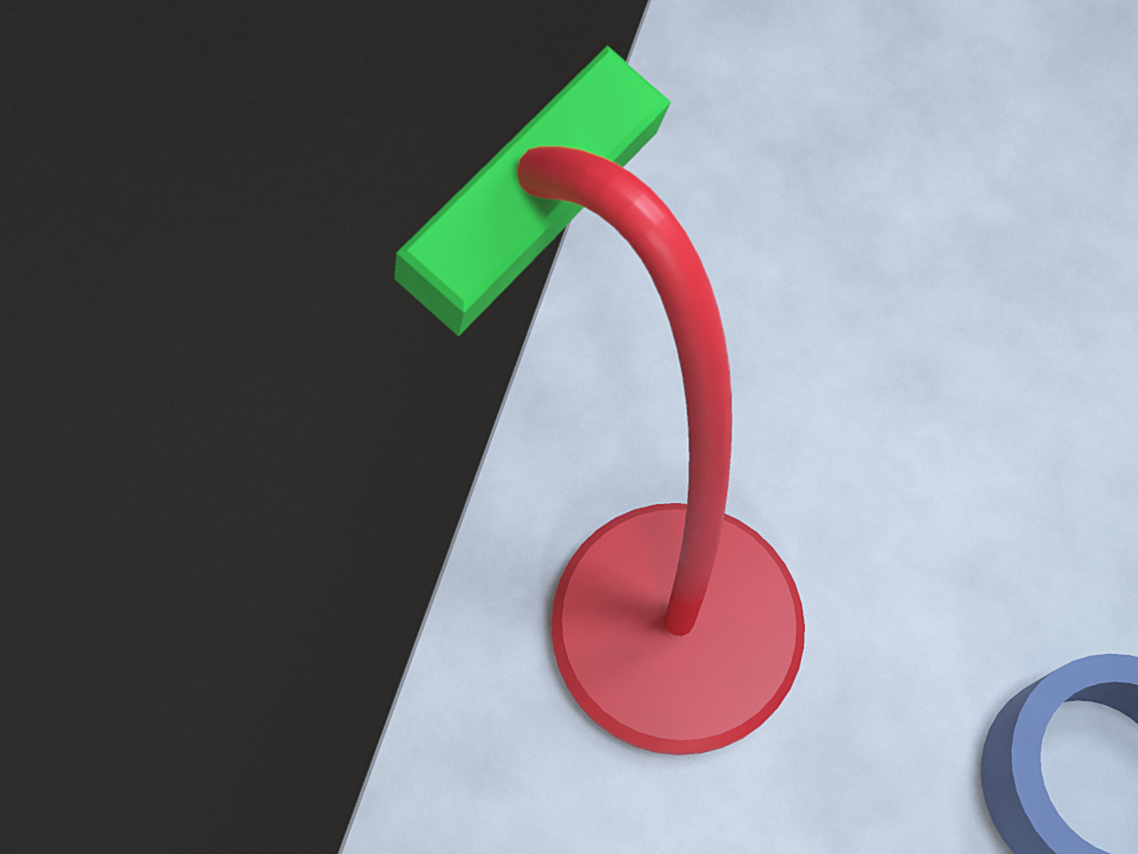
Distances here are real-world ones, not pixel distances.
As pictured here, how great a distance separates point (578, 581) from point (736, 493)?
96 mm

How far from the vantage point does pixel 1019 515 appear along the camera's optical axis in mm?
718

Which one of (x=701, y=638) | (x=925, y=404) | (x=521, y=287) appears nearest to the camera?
(x=701, y=638)

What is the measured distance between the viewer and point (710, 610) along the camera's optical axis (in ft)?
2.233

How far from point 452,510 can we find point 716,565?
953mm

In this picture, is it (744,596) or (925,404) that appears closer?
(744,596)

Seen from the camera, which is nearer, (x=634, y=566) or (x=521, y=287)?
(x=634, y=566)

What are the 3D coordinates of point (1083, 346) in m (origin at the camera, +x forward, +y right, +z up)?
(0.752, 0.270, 0.042)

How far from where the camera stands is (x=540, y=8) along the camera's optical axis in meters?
1.864

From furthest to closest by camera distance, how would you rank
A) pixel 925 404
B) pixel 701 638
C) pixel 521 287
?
1. pixel 521 287
2. pixel 925 404
3. pixel 701 638

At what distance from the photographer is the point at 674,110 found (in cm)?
80.0

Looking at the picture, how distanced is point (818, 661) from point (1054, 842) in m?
0.133

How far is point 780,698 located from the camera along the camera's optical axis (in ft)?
2.198

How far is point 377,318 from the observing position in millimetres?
1703

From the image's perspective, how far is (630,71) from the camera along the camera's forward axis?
415mm

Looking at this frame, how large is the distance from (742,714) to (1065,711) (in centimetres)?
15.8

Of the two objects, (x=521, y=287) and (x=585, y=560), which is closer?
(x=585, y=560)

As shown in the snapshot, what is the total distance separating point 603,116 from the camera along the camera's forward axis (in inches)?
16.17

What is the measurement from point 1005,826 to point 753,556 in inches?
6.57

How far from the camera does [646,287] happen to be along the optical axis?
0.761 m

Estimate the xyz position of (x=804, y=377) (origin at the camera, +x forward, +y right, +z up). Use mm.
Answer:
(744, 123, 26)

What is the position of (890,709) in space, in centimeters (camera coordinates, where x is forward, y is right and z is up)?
(68.3, 15.3, -13.5)

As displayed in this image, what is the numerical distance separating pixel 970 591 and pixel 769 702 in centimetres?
12.1
